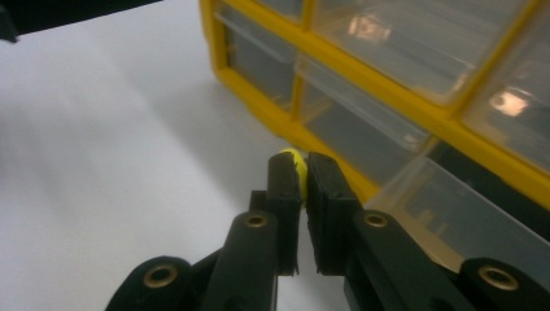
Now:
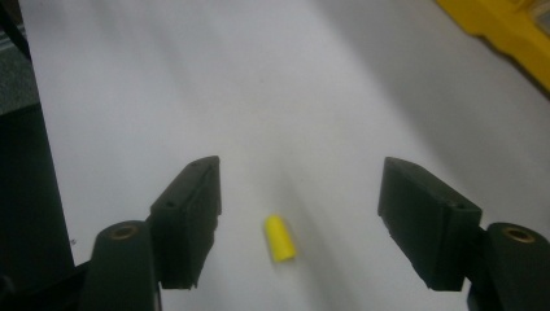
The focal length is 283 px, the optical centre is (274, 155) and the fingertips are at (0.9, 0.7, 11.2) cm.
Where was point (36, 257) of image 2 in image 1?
out of view
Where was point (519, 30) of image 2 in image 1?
[295, 132]
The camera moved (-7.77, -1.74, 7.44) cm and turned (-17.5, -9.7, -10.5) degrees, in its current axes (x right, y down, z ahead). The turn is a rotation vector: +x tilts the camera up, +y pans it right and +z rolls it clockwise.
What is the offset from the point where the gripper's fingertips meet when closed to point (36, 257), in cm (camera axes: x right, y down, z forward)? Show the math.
In image 1: out of view, so can't triangulate
Depth by eye: about 16.1 cm
Right of the camera: about -13.7 cm
Down from the camera: about 5.9 cm
Offset = (right, down, depth) - fingertips = (-13.7, 5.9, 16.1) - (0.9, 0.7, 11.2) = (-14.6, 5.2, 4.9) cm
Would closing now pinch that exact spot? no
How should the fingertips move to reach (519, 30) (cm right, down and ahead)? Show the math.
In image 1: (295, 132)
Lens distortion: small
With the camera's turn undone = (295, 132) rotated by (17.5, 9.7, 10.5) degrees = (361, 48)
Shift in x = 361 - 519 = -158 px
Pixels from centre = 361 - 274 = 87 px
Depth = (focal length * move right - pixels from centre * move ahead) / shift = (283 * (-7.77) - 87 * 7.44) / (-158) = (-2198.91 - 647.28) / (-158) = -2846.19 / (-158) = 18.0 cm
Right of the camera = (x - centre x) * depth / focal length = (519 - 274) * 18.0 / 283 = 15.6 cm
Down from the camera = (y - centre y) * depth / focal length = (30 - 155) * 18.0 / 283 = -8.0 cm
Offset = (right, down, depth) - fingertips = (15.6, -8.0, 18.0) - (0.9, 0.7, 11.2) = (14.7, -8.7, 6.8) cm
Would closing now pinch that exact spot? no
